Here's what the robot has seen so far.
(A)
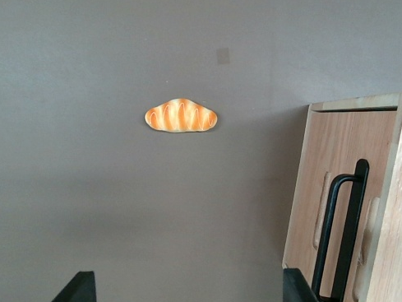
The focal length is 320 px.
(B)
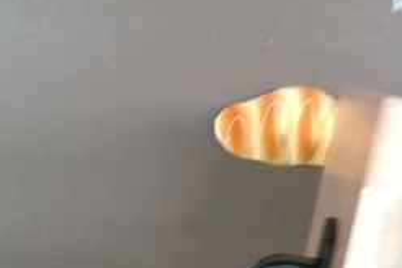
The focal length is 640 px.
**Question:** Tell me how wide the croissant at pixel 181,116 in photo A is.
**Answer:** approx. 6 cm

